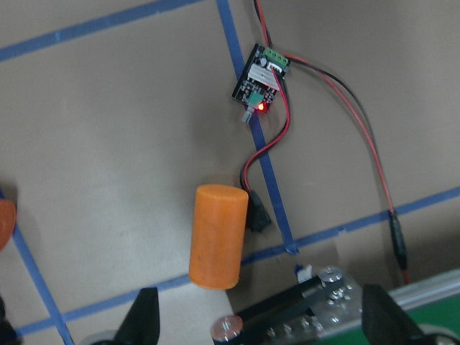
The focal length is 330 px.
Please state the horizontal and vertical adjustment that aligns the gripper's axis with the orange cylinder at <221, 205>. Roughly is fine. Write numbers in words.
left twenty-two millimetres, then up nineteen millimetres
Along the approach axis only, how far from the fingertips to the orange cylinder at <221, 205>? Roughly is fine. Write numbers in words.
one hundred fifteen millimetres
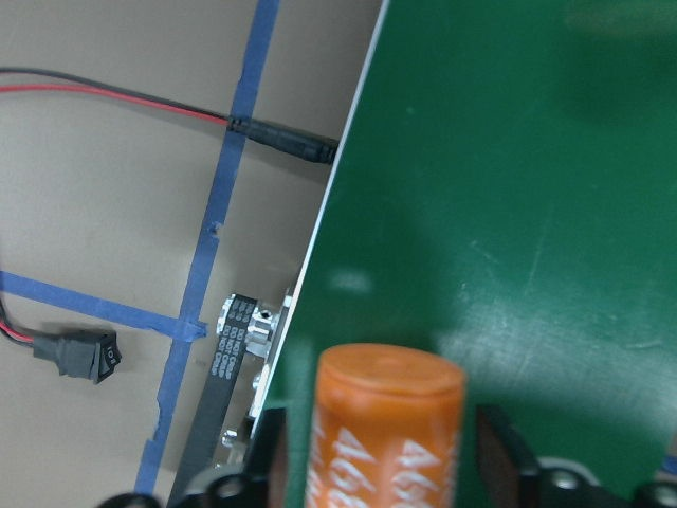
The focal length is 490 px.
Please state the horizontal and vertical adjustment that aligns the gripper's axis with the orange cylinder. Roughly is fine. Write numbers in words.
right one millimetre, then up nineteen millimetres
